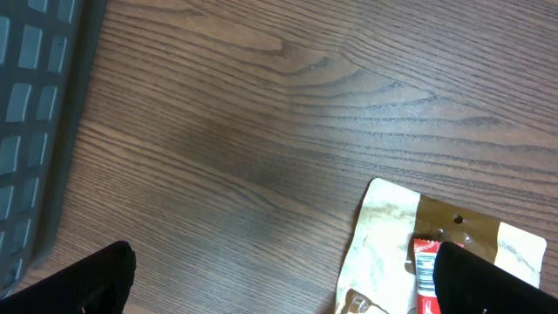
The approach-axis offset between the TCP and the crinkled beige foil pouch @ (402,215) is 129 mm.
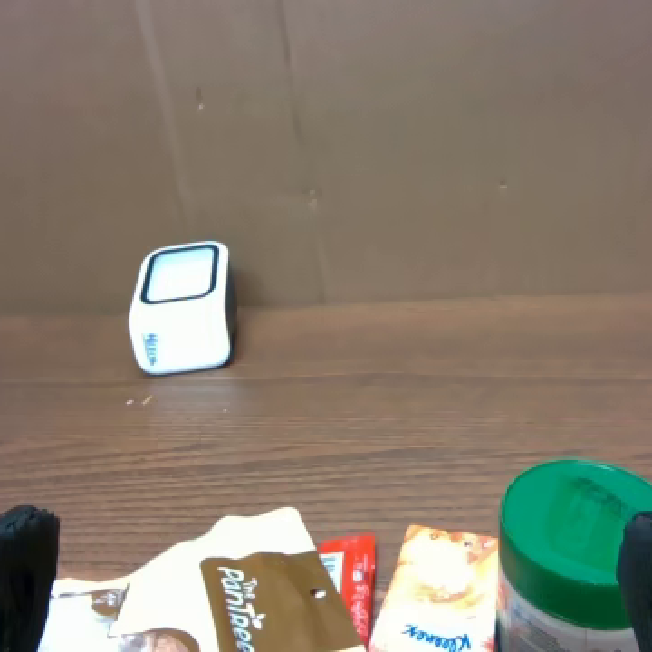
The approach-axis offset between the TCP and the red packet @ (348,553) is 167 mm.
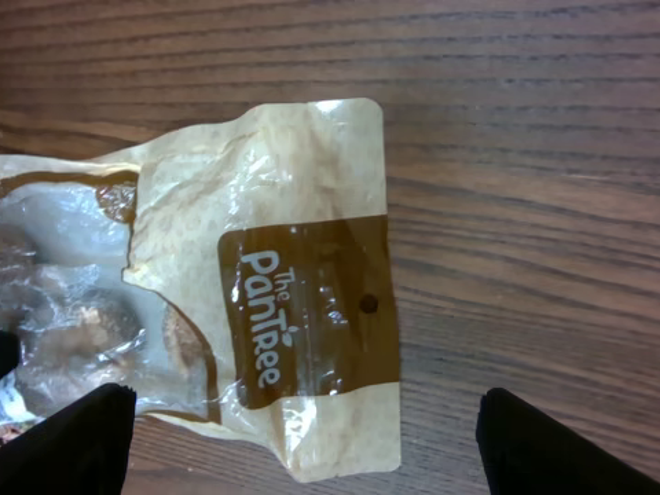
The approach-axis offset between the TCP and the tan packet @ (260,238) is 73 mm.
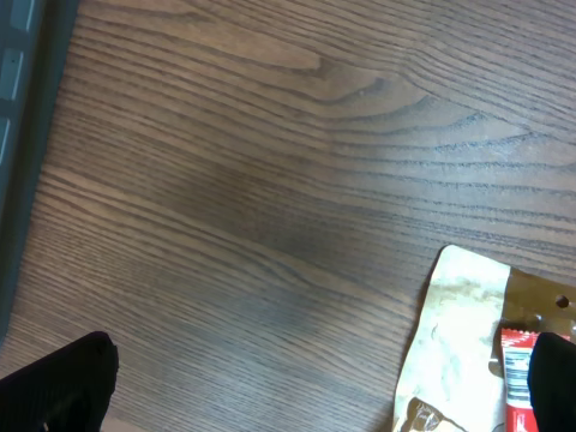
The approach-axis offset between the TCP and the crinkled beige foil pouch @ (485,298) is 128 mm.
